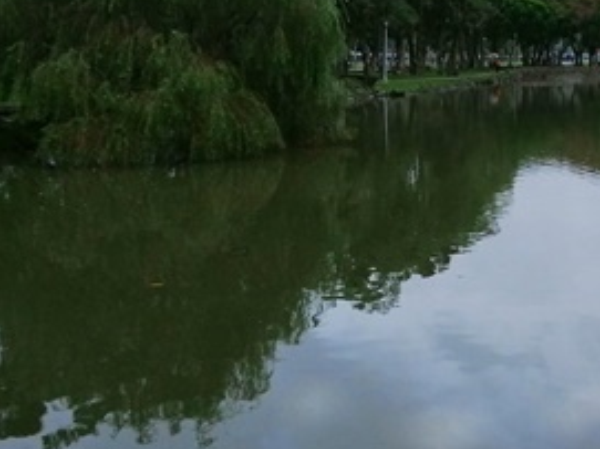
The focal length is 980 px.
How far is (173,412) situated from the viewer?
6478 mm

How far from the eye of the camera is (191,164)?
59.5 feet

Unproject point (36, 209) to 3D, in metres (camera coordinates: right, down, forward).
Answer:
(-3.65, -0.24, 14.24)

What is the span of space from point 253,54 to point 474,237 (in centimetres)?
836

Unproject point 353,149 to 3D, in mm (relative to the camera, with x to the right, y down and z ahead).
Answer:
(1166, -1650, 21384)

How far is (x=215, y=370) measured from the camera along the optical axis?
7260 mm

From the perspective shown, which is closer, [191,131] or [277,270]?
[277,270]

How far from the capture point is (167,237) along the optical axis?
39.6 feet

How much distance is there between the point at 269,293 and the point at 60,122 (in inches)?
404

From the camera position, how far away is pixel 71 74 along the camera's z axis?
1802cm

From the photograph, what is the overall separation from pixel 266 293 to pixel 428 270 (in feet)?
5.96

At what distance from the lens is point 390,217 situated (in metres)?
13.3

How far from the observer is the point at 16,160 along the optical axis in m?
19.9

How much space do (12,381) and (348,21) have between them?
3322 centimetres

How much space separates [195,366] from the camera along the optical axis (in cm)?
737

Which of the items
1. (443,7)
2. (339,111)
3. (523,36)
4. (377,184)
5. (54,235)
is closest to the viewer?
(54,235)

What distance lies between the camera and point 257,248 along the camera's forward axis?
11332 mm

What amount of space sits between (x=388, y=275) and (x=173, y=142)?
29.4 ft

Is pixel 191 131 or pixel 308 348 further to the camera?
pixel 191 131

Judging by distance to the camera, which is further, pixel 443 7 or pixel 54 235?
pixel 443 7

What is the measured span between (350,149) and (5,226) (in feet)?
32.1

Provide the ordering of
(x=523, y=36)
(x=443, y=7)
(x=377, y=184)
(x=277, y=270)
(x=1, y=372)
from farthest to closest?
(x=523, y=36), (x=443, y=7), (x=377, y=184), (x=277, y=270), (x=1, y=372)

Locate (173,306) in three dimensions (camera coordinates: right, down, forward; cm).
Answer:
(-110, 72, 897)
